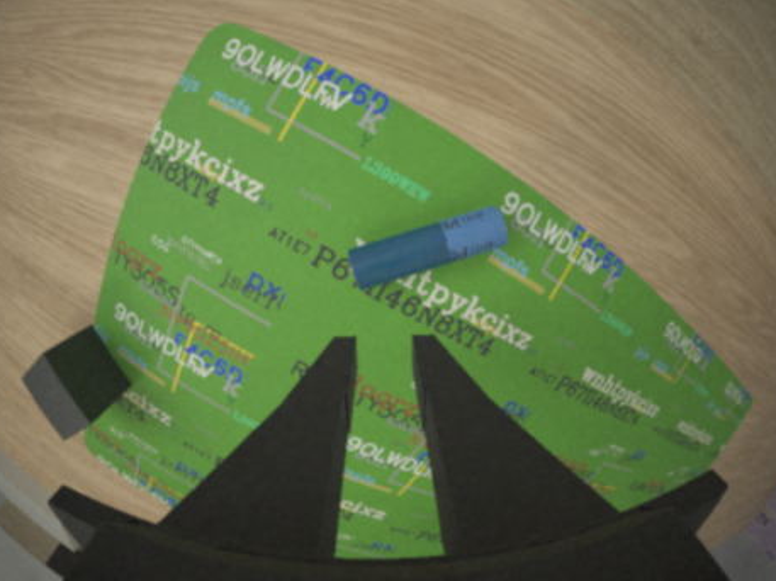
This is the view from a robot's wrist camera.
Query: left or right to line up w/ the battery?
Result: right
Query: In 3D, how far are the fingertips from the cube located at (75,383) in cm?
Result: 17
Query: Find the left/right offset of point (681,474) relative to the tips of the gripper. [cm] Count right as positive.
Result: 30
Query: how much sideways and how much vertical for the gripper to target point (345,184)
[cm] Count right and down as positive.
Result: [-2, -5]
Query: How far does point (11,155) sit from the gripper fingertips in cm?
Result: 27
